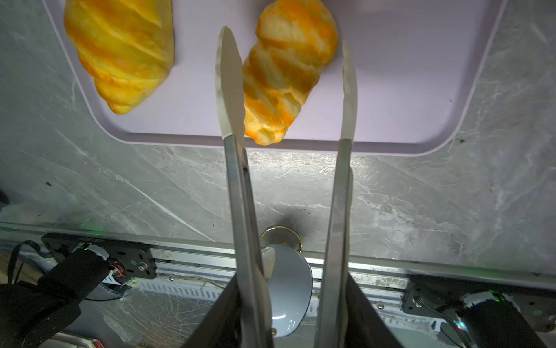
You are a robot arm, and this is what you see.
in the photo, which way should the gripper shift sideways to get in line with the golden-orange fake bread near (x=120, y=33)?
left

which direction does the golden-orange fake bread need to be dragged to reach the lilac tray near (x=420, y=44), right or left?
right

